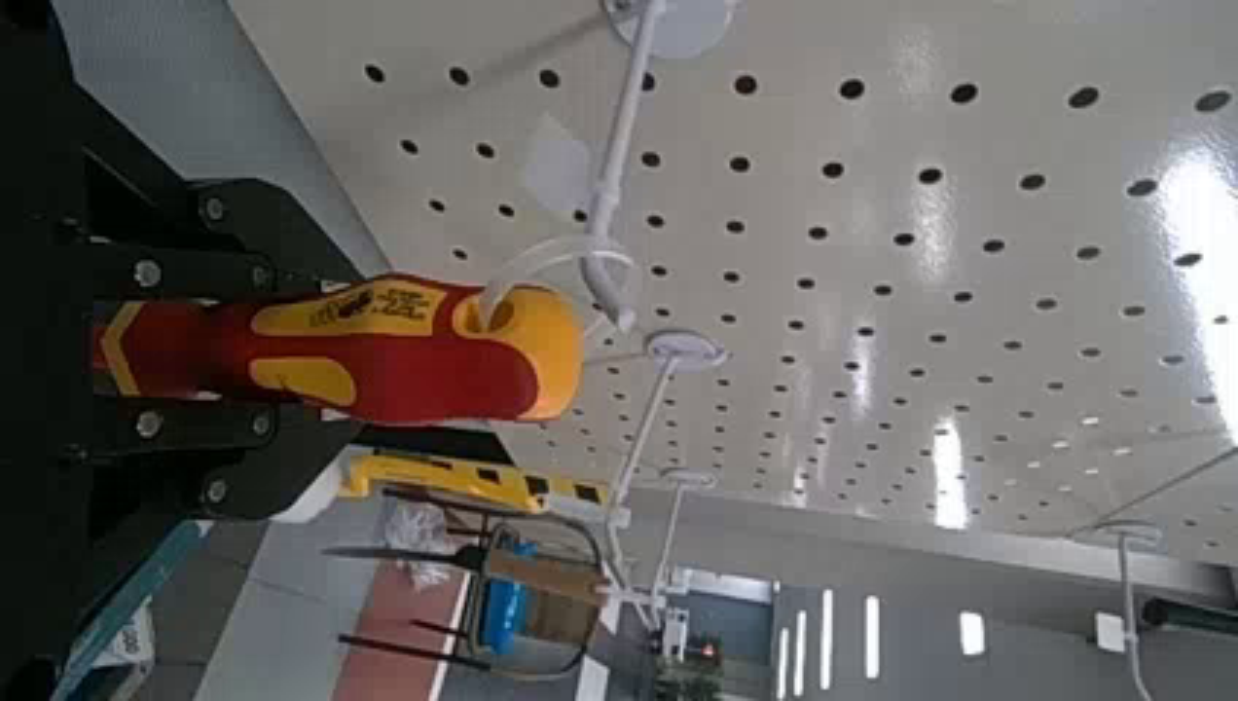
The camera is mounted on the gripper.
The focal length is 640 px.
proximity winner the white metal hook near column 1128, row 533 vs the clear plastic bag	white metal hook
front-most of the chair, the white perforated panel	white perforated panel
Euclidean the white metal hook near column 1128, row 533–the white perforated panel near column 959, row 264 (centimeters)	30.5
